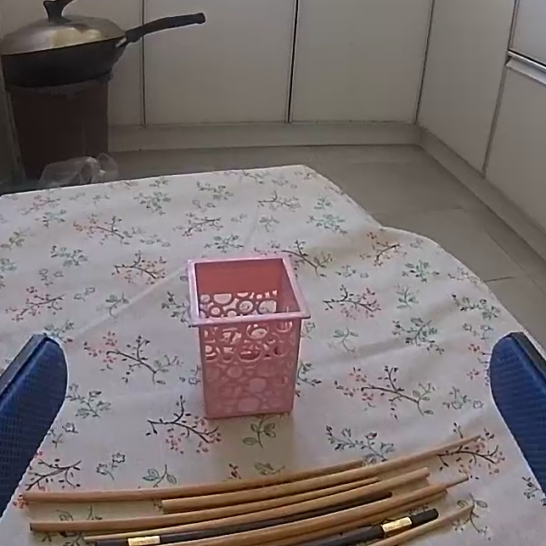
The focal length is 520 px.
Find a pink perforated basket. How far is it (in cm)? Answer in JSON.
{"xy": [250, 324], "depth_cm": 33.0}
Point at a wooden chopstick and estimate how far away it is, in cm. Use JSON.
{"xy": [245, 512], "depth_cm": 29.6}
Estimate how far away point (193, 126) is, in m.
1.43
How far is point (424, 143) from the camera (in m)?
1.57
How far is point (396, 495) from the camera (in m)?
0.31
